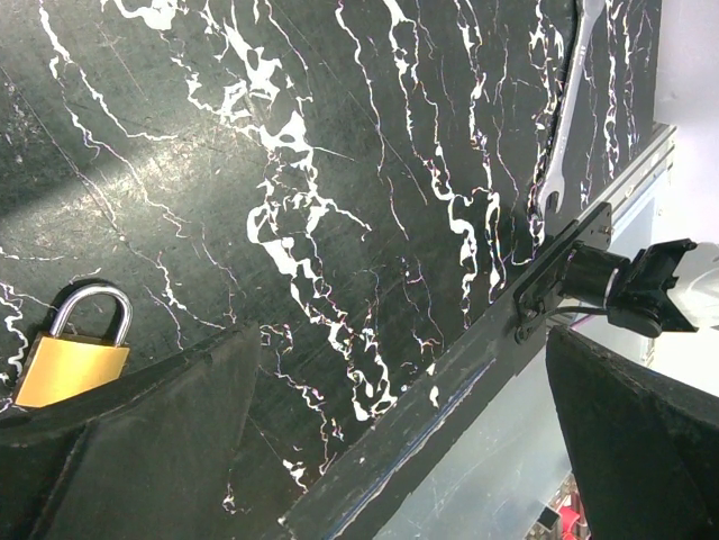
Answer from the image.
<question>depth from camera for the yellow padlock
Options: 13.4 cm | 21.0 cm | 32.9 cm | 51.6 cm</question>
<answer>21.0 cm</answer>
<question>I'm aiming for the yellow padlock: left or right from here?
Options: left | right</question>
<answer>left</answer>
